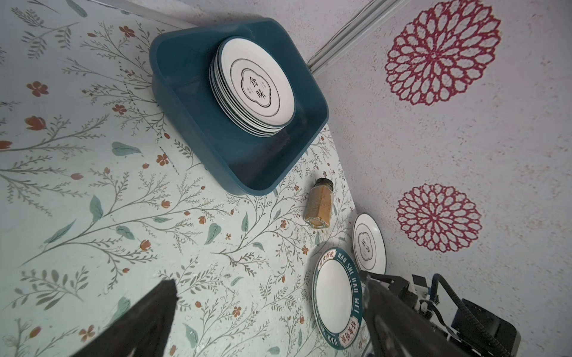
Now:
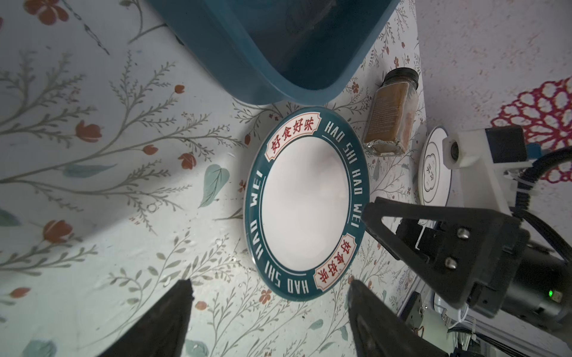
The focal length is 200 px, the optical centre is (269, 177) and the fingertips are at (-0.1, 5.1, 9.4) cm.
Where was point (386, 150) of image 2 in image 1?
[318, 225]
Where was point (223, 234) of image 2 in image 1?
[214, 262]
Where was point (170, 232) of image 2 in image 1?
[189, 255]
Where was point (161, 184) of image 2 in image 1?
[189, 229]
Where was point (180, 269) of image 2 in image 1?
[190, 277]
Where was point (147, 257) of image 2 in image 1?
[176, 266]
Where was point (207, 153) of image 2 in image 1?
[211, 217]
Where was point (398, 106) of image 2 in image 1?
[321, 199]
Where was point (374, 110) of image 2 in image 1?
[309, 200]
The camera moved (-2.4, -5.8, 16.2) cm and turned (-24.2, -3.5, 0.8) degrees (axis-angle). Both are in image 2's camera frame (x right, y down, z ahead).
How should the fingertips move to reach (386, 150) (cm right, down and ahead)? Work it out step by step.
Match in image 1: (318, 225)
Lens distortion: small
Corrected for the turn = (318, 225) rotated by (24.2, 3.5, -0.8) degrees = (331, 138)
Disparity in x = 331 - 386 = -55 px
Pixels from centre = 331 - 269 = 62 px
Depth = (focal length * move right - pixels from centre * move ahead) / disparity = (200 * (-2.4) - 62 * 16.2) / (-55) = (-480 - 1004.4) / (-55) = -1484.4 / (-55) = 27.0 cm
Right of the camera ≈ 16.0 cm
Down from the camera ≈ -3.3 cm
Offset = (right, down, depth) - fingertips = (16.0, -3.3, 27.0) - (-0.1, 5.1, 9.4) = (16.1, -8.4, 17.6) cm
Would closing now pinch that exact spot? no
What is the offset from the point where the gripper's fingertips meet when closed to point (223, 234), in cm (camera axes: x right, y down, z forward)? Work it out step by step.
Match in image 1: (214, 262)
Lens distortion: small, but non-square pixels can throw off triangulation
Depth by eye ≈ 16.4 cm
Right of the camera ≈ -3.8 cm
Down from the camera ≈ 4.4 cm
Offset = (right, down, depth) - fingertips = (-3.8, 4.4, 16.4) - (-0.1, 5.1, 9.4) = (-3.7, -0.7, 7.0) cm
Would closing now pinch that exact spot? no
